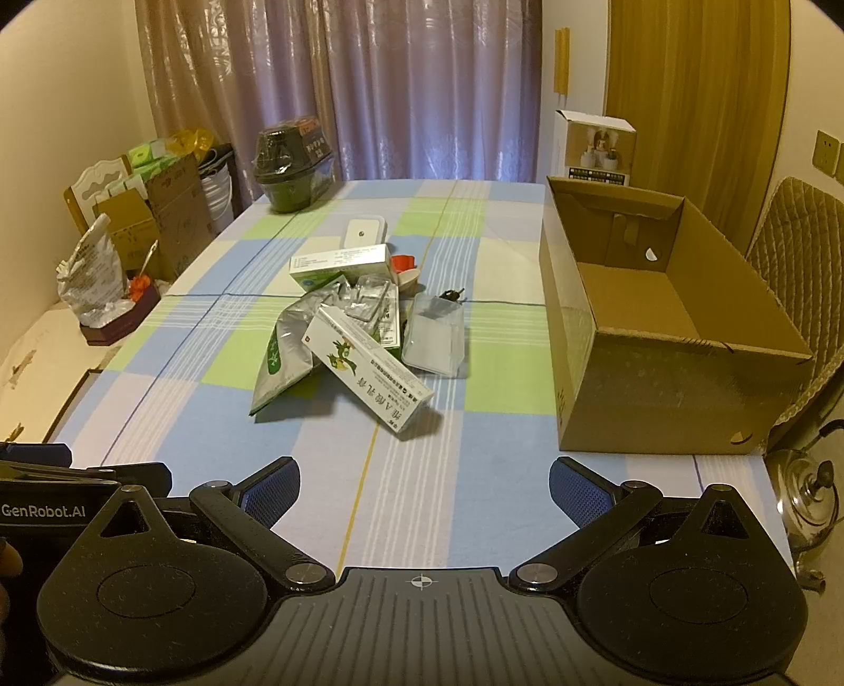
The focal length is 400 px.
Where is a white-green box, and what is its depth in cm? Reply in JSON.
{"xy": [376, 377], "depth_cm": 32.7}
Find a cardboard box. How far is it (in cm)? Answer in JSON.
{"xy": [678, 353], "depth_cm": 22.5}
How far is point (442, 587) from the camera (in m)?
0.055
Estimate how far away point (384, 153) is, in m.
1.518
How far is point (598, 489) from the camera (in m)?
0.094
